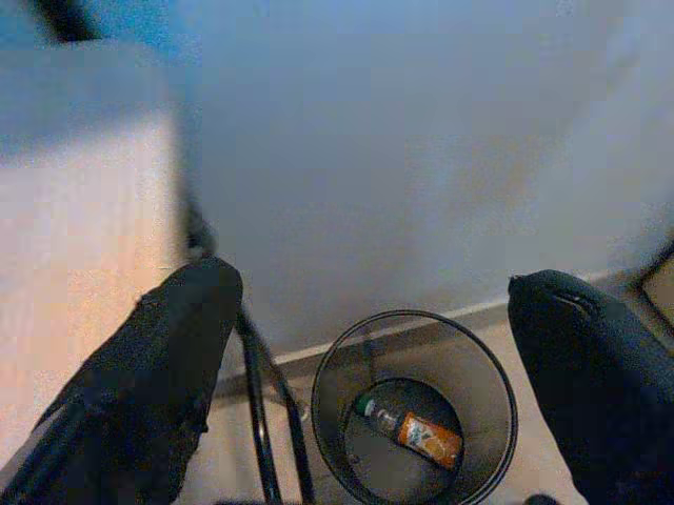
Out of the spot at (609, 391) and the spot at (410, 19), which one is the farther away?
spot at (410, 19)
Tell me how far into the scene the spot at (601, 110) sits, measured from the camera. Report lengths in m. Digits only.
0.436
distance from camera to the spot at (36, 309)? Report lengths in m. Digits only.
0.119
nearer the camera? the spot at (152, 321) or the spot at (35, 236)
spot at (152, 321)
